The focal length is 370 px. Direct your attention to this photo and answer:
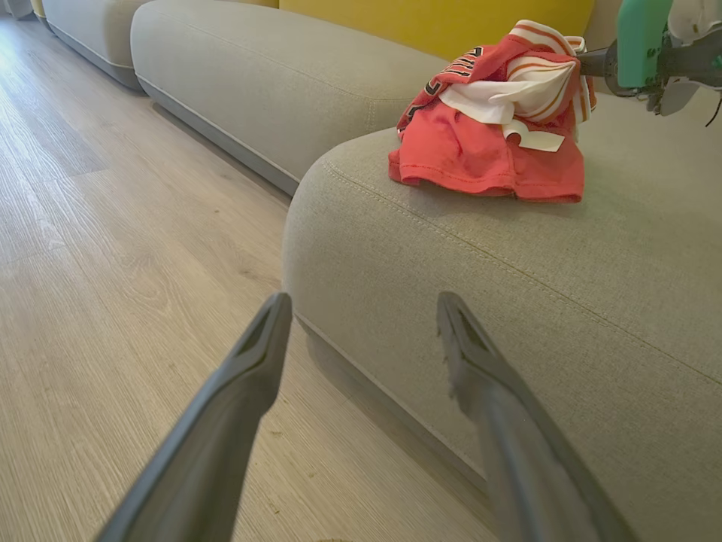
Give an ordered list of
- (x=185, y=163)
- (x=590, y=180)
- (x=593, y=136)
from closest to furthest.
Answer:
(x=590, y=180)
(x=593, y=136)
(x=185, y=163)

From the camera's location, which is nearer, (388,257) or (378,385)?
(388,257)

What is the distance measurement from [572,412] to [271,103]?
799mm

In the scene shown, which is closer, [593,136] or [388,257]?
[388,257]

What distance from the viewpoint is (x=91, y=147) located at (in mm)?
1076

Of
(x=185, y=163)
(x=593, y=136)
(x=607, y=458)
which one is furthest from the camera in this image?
(x=185, y=163)

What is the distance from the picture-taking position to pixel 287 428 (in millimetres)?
525

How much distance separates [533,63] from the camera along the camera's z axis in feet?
1.086

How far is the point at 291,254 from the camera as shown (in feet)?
1.598

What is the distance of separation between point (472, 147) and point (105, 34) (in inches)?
63.43

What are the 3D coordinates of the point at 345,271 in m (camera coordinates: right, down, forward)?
(-0.018, 0.000, 0.417)

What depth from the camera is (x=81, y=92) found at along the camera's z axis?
55.09 inches

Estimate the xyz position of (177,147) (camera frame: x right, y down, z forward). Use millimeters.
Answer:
(-571, -387, 1146)

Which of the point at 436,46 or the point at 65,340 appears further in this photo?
the point at 436,46

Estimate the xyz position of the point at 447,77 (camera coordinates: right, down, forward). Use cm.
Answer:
(8.9, -20.1, 37.1)

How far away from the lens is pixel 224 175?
105.2cm

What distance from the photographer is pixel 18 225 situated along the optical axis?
77.3 cm

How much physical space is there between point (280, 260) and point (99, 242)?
1.214ft

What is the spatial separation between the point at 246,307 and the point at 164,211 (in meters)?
0.385

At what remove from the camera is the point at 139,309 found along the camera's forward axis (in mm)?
649

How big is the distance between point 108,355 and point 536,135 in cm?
65.3

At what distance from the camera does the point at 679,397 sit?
257 mm

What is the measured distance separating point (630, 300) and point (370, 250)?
23.3 centimetres
